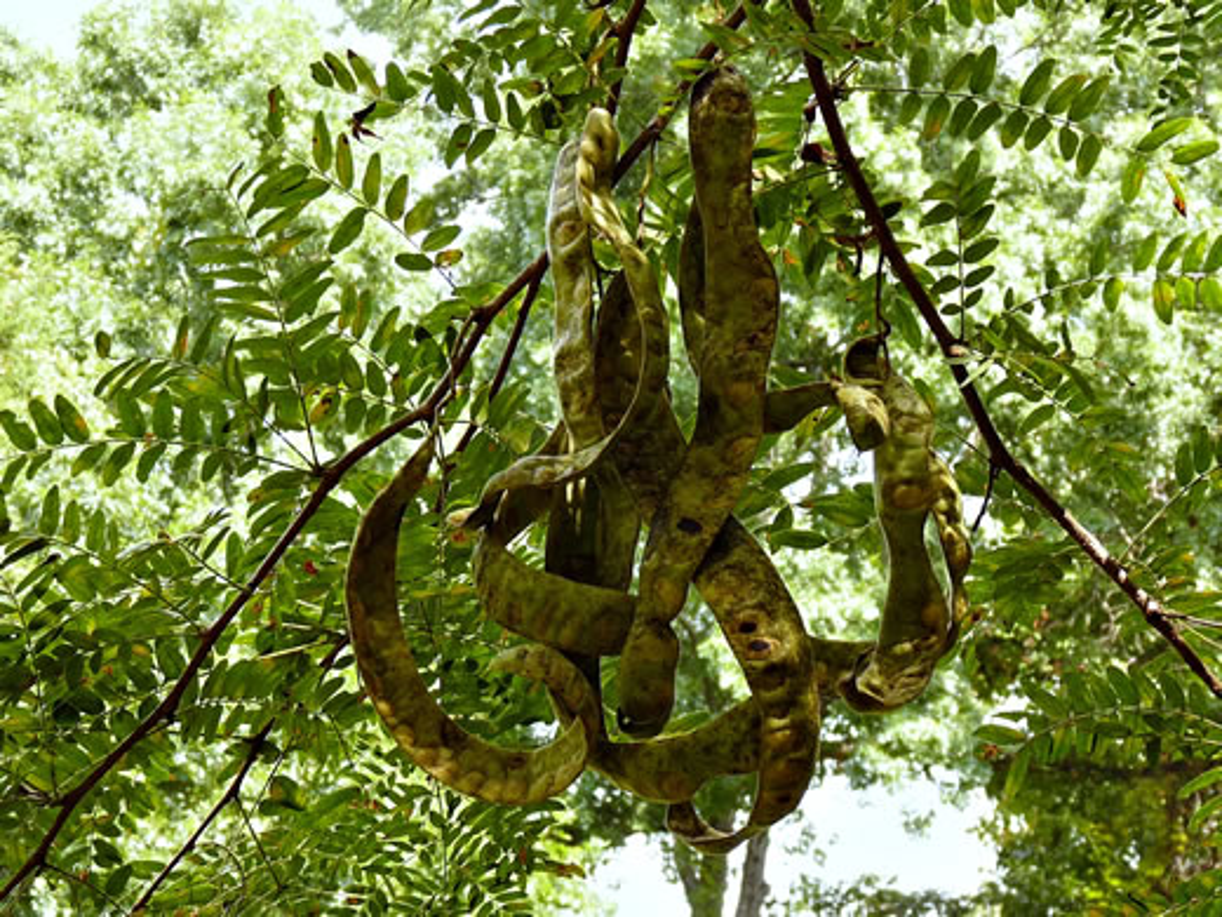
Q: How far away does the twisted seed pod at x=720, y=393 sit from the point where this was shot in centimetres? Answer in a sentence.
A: The depth is 92.8 cm.
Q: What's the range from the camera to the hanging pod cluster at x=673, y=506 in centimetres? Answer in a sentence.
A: I'd say 92.6 cm.
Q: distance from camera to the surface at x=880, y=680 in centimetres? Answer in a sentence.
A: I'd say 93.1 cm.
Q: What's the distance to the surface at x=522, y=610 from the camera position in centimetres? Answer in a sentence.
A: The surface at x=522, y=610 sits about 92.3 cm away.
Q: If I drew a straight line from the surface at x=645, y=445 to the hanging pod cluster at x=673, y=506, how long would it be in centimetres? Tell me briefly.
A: Best guess: 3.5 cm.
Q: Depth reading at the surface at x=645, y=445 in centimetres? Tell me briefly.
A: Estimated at 94.9 cm.
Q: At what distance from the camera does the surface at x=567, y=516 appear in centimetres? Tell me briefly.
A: Roughly 98.3 cm.
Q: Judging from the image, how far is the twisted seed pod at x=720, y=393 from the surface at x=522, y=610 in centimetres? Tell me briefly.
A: Roughly 11.6 cm.
